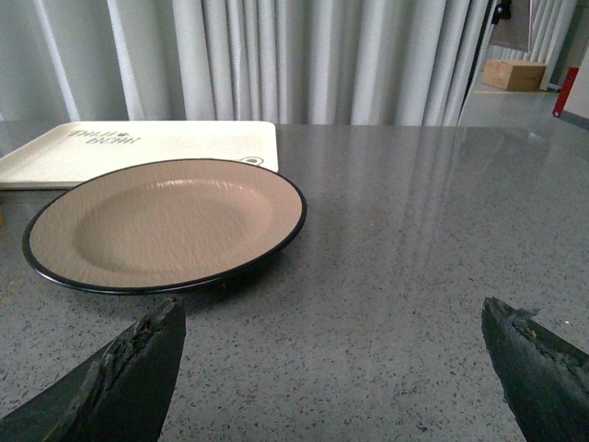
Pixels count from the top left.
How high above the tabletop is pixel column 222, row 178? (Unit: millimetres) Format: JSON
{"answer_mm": 42}
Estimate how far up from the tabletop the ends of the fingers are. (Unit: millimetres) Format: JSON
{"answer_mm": 123}
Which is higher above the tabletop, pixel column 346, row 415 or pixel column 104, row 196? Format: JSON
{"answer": "pixel column 104, row 196"}
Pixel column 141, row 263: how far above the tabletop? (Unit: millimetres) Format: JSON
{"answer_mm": 17}
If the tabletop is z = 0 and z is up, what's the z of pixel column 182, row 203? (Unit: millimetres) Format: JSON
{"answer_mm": 26}
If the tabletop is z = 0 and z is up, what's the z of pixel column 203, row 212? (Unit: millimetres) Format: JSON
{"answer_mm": 22}
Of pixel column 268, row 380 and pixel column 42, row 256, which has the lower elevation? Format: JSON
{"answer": "pixel column 268, row 380"}
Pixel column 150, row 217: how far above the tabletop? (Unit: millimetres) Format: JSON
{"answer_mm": 24}
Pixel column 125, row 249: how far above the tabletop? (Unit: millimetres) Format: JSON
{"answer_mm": 20}
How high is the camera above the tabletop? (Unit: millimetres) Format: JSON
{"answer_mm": 193}
